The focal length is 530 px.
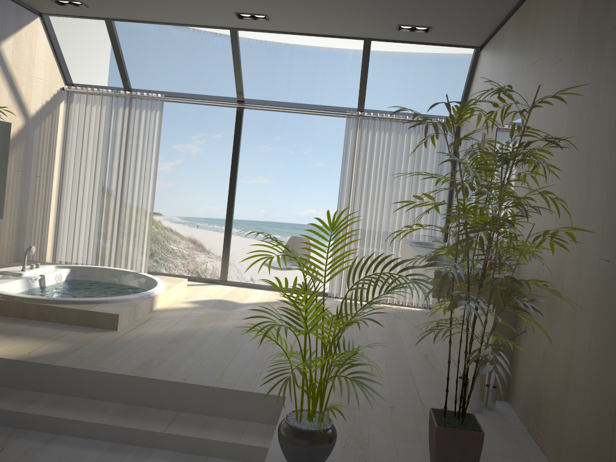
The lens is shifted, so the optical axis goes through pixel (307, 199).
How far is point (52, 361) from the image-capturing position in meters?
3.25

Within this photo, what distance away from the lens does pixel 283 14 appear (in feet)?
15.9

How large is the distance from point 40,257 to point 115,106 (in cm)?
193

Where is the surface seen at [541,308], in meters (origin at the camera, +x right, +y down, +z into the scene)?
(1.29, 0.60, 2.93)

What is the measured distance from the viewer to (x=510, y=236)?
2252 mm

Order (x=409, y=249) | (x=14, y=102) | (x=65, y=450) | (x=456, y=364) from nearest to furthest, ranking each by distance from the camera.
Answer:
(x=65, y=450) → (x=456, y=364) → (x=409, y=249) → (x=14, y=102)

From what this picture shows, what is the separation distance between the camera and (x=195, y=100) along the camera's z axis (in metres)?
6.02

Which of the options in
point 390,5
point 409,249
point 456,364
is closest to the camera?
point 456,364

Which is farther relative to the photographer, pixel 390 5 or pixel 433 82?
pixel 433 82

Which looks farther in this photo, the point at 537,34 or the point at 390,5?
the point at 390,5

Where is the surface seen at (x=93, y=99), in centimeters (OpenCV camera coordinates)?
(-247, -114, 612)

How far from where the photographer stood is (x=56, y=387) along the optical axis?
319 centimetres

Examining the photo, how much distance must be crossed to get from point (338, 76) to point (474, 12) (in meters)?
12.2

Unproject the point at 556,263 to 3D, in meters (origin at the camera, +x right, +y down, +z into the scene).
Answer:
(1.30, 0.34, 2.79)

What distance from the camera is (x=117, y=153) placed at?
6143 millimetres

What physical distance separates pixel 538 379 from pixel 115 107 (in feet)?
17.0

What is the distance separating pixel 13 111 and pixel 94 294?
2.05 m

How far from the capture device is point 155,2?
4851 mm

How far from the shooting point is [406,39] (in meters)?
5.21

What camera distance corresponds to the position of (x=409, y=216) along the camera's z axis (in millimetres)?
5860

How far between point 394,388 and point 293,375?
59.8 inches

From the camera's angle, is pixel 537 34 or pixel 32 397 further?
pixel 537 34

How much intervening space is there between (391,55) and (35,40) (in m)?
12.0
